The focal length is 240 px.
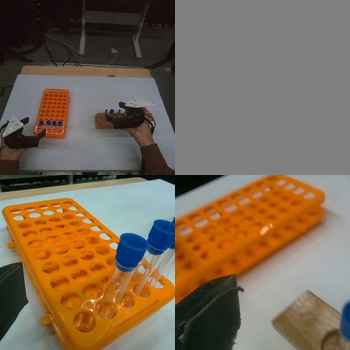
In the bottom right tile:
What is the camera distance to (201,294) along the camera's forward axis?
7.8cm

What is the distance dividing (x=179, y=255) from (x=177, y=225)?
0.234ft

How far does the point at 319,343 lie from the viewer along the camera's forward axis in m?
0.138

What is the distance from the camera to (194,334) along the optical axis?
0.066 meters

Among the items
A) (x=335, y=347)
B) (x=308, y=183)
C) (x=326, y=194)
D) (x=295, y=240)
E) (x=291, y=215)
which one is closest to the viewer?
(x=335, y=347)

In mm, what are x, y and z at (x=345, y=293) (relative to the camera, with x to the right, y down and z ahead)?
(93, 35, 258)

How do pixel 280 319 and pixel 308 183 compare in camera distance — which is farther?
pixel 308 183

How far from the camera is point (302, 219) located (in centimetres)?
33.7

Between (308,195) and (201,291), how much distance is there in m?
0.354

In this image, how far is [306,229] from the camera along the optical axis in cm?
35.9

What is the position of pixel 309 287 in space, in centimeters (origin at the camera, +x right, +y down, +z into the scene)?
(5.6, 3.0, 27.9)

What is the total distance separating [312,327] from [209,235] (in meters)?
0.213

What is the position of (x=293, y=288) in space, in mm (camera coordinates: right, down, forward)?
(37, 31, 285)

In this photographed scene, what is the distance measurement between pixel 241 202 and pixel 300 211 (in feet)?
0.372

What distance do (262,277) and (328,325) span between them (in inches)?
6.84

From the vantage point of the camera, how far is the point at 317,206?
32.9cm

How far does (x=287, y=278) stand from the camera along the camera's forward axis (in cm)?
29.9

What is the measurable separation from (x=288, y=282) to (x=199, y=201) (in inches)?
11.64

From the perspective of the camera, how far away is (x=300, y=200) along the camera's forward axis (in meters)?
0.333

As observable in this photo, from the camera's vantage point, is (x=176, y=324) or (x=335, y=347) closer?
(x=176, y=324)

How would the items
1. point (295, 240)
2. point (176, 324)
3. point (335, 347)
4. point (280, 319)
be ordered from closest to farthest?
point (176, 324) → point (335, 347) → point (280, 319) → point (295, 240)

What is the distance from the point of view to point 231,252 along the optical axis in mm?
291

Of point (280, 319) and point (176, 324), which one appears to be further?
point (280, 319)
